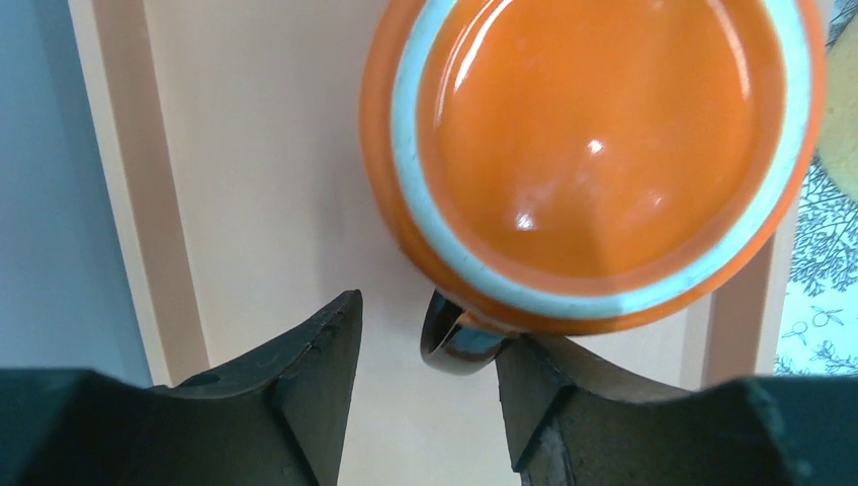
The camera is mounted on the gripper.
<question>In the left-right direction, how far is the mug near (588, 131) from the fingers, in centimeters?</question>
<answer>Estimate: 3.6 cm to the right.</answer>
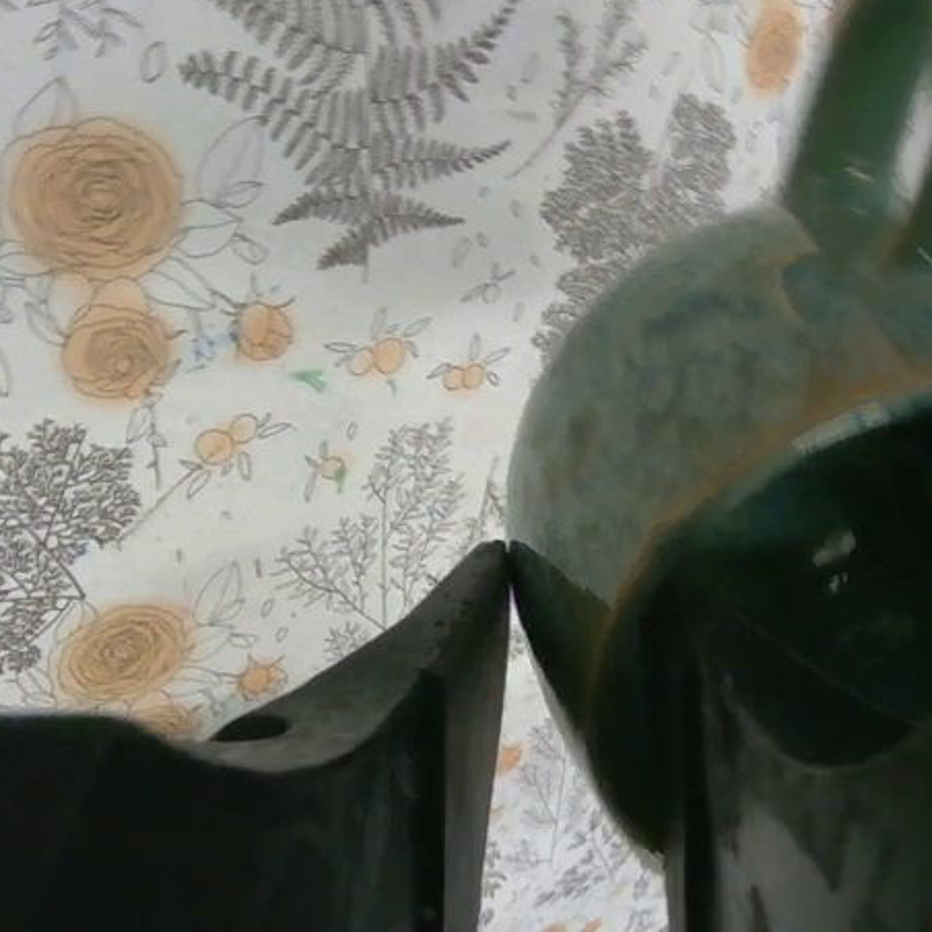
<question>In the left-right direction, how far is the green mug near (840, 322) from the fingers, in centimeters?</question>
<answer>Estimate: 3.5 cm to the right.</answer>
